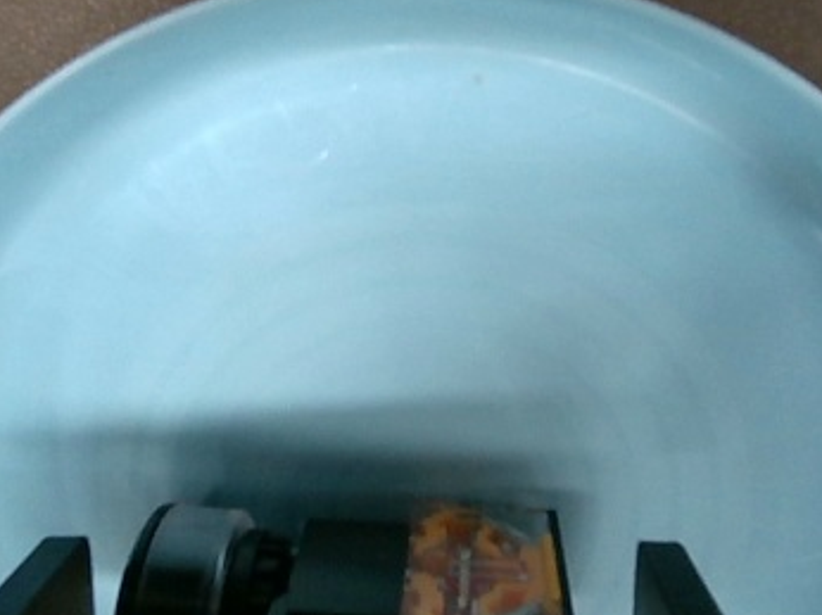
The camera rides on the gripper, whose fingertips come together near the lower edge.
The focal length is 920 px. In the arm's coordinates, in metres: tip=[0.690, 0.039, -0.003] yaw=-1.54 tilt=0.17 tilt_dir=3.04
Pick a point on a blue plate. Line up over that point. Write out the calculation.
Blue plate: at (438, 115)
Going straight down, the gripper lands at: (363, 590)
Offset right in the picture ≈ 0.015 m
Offset up in the picture ≈ 0.086 m
Picture right, in the arm's axes = (cos(yaw), sin(yaw)) = (cos(-1.54), sin(-1.54)) = (0.031, -1.000)
Picture up, in the arm's axes = (-sin(yaw), cos(yaw)) = (1.000, 0.031)
Move = offset right · picture right + offset up · picture up = 0.015 · (0.031, -1.000) + 0.086 · (1.000, 0.031) = (0.086, -0.012) m
New position = tip + move = (0.690, 0.039) + (0.086, -0.012) = (0.776, 0.027) m
Distance to move = √(0.086² + (-0.012)²) = 0.087 m
Lined up before the move (within 0.02 m)? 0.087 ≥ 0.02, so no
